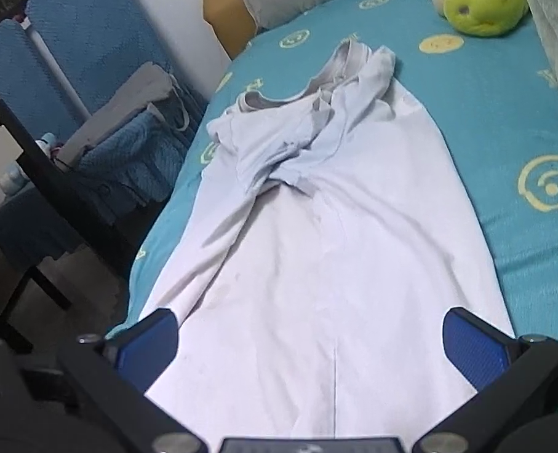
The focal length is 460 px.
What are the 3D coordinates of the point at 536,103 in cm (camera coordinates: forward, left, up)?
(42.6, -27.7, 13.2)

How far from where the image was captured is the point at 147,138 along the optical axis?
3.615ft

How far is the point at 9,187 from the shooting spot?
1.345 metres

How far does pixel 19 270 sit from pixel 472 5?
4.982 feet

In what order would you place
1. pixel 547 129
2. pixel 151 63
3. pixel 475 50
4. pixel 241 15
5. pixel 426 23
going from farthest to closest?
1. pixel 151 63
2. pixel 241 15
3. pixel 426 23
4. pixel 475 50
5. pixel 547 129

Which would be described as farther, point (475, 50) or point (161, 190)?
point (161, 190)

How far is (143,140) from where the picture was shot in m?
1.095

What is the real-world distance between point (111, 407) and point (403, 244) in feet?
0.989

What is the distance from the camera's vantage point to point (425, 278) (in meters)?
0.311

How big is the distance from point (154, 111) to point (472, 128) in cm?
86.1

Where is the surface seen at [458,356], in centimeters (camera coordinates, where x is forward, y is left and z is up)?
(12.3, -5.2, -3.9)

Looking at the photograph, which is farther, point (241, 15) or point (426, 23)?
point (241, 15)

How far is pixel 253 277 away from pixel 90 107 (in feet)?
4.149

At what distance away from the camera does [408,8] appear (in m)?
0.788

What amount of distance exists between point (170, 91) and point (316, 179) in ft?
2.726

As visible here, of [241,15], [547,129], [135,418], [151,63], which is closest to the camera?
[135,418]

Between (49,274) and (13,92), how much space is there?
70.3 centimetres

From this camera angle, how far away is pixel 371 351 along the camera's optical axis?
0.296m

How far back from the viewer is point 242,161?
572 millimetres

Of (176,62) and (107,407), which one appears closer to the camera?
(107,407)

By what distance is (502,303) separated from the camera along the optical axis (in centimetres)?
26.9

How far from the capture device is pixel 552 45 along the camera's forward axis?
0.373 metres

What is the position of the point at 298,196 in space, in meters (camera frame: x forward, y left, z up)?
(0.484, -0.020, 0.032)
